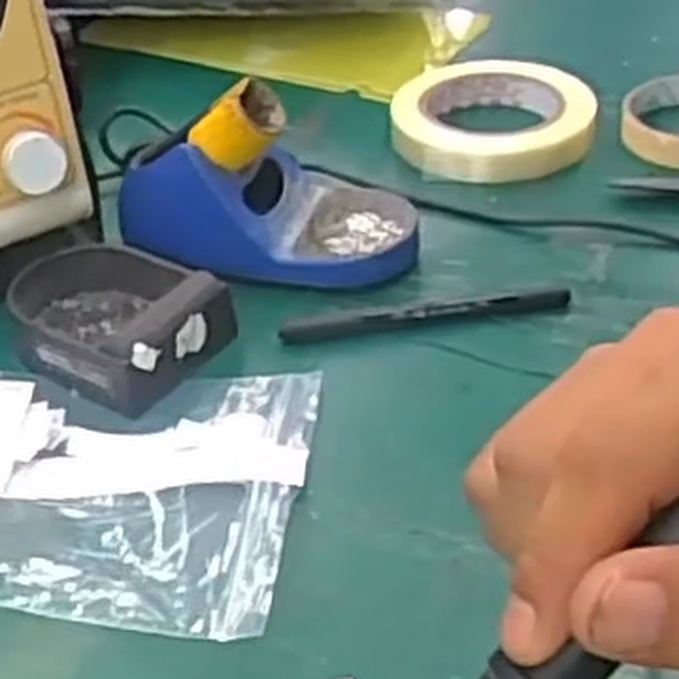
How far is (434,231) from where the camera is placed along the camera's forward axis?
65.7 cm

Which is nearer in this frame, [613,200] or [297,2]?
[613,200]

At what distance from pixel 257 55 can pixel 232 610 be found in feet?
1.59

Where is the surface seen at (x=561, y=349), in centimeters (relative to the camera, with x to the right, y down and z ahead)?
(10.0, 0.5, 57.5)

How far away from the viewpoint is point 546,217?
658mm

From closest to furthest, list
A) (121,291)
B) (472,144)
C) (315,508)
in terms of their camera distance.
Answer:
(315,508) < (121,291) < (472,144)

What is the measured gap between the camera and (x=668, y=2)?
0.86 metres

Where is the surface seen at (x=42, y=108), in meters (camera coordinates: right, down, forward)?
(-0.140, -0.109, 0.575)

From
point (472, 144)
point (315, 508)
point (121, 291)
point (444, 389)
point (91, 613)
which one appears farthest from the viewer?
point (472, 144)

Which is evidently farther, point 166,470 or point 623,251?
point 623,251

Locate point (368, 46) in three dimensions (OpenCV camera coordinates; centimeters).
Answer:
(2.0, -20.0, 84.3)

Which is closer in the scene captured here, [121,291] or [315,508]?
[315,508]

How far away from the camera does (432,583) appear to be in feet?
1.53

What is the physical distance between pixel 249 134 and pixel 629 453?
14.63 inches

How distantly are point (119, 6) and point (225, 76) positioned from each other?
0.273ft

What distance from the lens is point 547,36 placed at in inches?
32.68

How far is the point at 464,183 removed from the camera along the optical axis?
2.278 feet

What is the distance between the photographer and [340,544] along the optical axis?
482 mm

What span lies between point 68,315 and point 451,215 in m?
0.21

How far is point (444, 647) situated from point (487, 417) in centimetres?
12.6

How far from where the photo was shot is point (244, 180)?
616 mm

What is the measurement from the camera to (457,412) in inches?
21.39

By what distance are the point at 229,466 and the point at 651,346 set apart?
0.824ft
